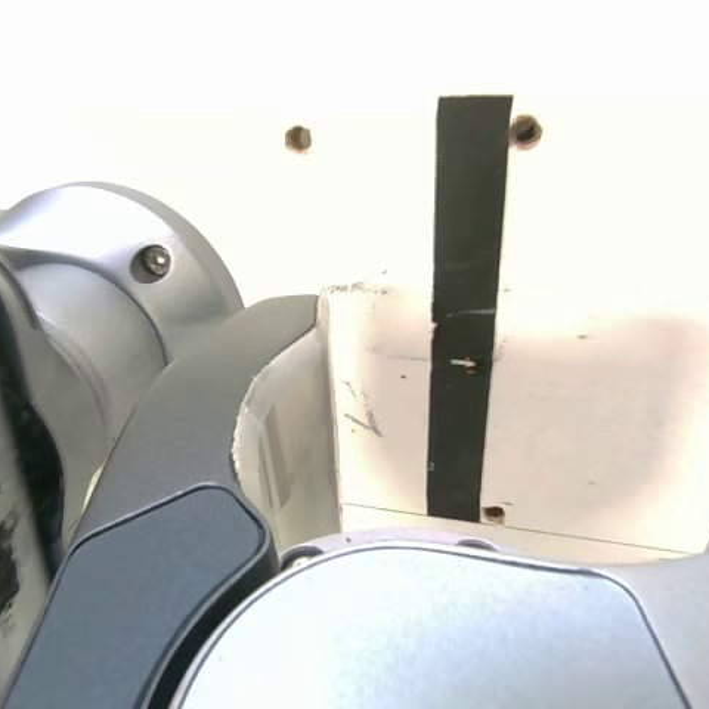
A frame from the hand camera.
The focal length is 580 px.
gripper opening for the strip at column 464, row 282: 2.0 cm
lens-to-strip at column 464, row 282 distance: 17.8 cm
